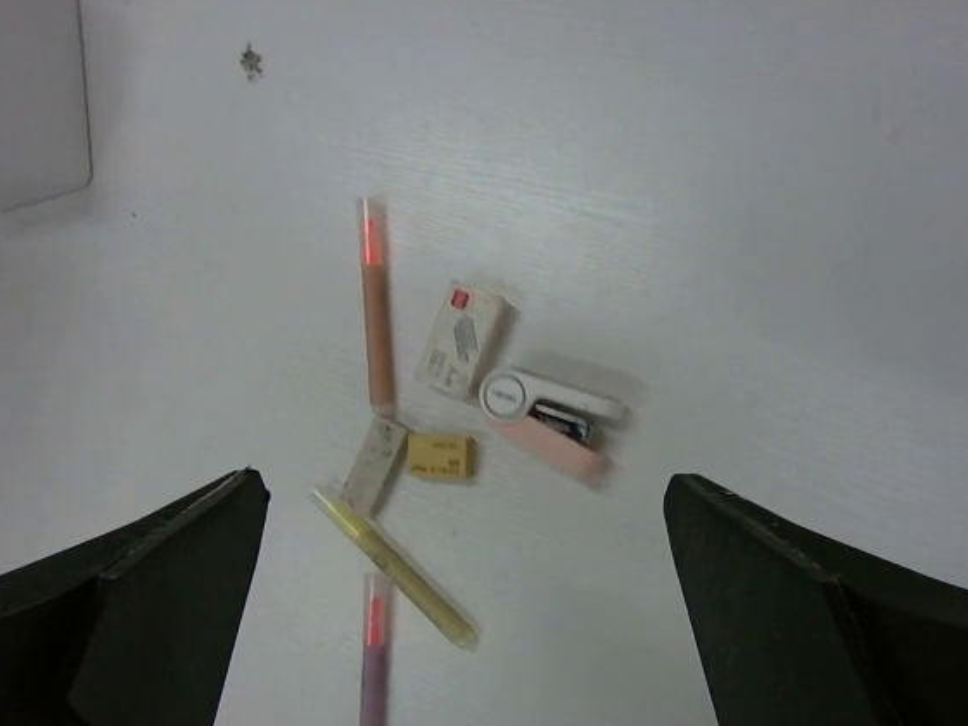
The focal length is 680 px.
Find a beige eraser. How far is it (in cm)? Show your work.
Pixel: (438, 455)
Edges: (407, 456), (474, 456)
Size in pixels = 474 - 407 = 67 px
Actual size ≈ 3.5 cm
Distance = focal length × actual size / size in pixels = 680 × 3.5 / 67 = 35.5 cm
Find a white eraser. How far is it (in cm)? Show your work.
Pixel: (460, 341)
Edges: (441, 392), (480, 291)
Size in pixels = √((480 - 441)² + (392 - 291)²) = 108 px
Actual size ≈ 5.4 cm
Distance = focal length × actual size / size in pixels = 680 × 5.4 / 108 = 34.0 cm
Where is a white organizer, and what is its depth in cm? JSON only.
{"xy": [0, 83], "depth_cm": 38.7}
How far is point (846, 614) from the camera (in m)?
0.078
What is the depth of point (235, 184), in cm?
40.8
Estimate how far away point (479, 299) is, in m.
0.340
